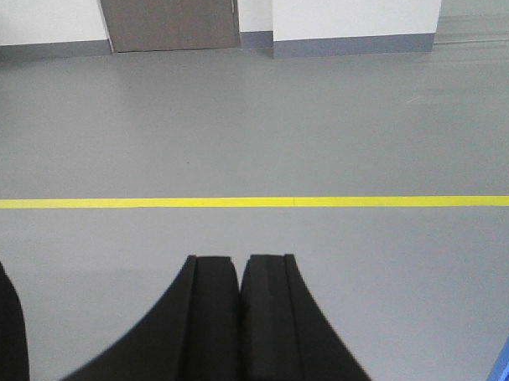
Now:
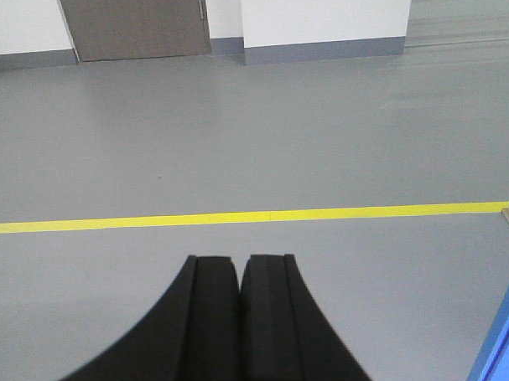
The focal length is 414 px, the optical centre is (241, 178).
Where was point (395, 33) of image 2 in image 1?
[425, 30]
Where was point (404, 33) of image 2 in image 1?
[434, 30]
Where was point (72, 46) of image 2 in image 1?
[107, 37]
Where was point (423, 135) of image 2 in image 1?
[450, 130]
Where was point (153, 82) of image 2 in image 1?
[183, 73]
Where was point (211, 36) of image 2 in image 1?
[241, 29]
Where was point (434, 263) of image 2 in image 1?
[455, 252]
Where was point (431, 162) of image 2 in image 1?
[456, 156]
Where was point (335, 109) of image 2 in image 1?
[361, 102]
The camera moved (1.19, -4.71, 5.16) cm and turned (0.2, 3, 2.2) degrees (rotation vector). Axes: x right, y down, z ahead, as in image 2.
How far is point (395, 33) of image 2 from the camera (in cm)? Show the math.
Same point in image 1: (425, 30)
Lens distortion: small
Corrected for the turn = (425, 30) rotated by (-0.2, -3, -2.2) degrees = (394, 28)
Disparity in y = 28 - 33 = -5 px, too small to triangulate
Depth ~ 245.3 cm
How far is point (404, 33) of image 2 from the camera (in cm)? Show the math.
Same point in image 1: (434, 30)
Lens distortion: small
Corrected for the turn = (434, 30) rotated by (-0.2, -3, -2.2) degrees = (402, 28)
Disparity in y = 28 - 33 = -5 px, too small to triangulate
Depth ~ 245.2 cm
